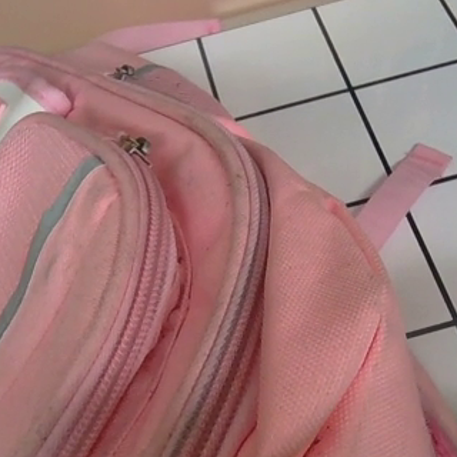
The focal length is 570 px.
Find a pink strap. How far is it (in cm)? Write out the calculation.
Location: (423, 164)
Endpoints: (386, 179), (413, 202)
Size in the image = sqrt((413 - 386)^2 + (202 - 179)^2) = 35 px
Actual size: about 2.4 cm
Depth = focal length * actual size / size in the image = 570 * 2.4 / 35 = 39.1 cm
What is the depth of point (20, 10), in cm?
44.9
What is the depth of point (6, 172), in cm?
20.0
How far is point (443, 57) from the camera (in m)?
0.429
